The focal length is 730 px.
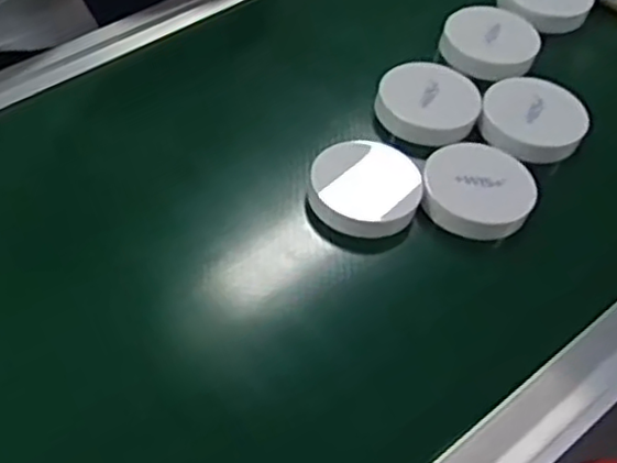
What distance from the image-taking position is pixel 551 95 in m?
0.621

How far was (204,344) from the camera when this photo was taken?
75.6 cm

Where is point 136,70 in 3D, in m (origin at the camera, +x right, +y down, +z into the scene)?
(-0.180, -0.164, 0.755)

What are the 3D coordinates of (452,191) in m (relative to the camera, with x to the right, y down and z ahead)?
(0.097, -0.026, 0.543)

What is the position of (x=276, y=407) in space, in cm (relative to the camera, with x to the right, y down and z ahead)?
(-3.5, 18.1, 73.9)

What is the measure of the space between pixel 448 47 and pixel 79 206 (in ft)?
1.299

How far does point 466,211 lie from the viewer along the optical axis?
1.750 ft

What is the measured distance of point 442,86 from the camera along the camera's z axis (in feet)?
2.012

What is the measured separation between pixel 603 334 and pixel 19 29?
0.621m

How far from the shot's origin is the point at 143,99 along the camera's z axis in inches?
29.56

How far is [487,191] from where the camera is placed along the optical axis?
0.547m

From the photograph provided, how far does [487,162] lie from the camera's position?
1.819ft

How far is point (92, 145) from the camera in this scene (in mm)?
768

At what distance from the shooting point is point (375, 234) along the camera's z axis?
0.528 meters

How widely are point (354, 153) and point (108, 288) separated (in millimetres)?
364

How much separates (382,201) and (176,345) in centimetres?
32.5
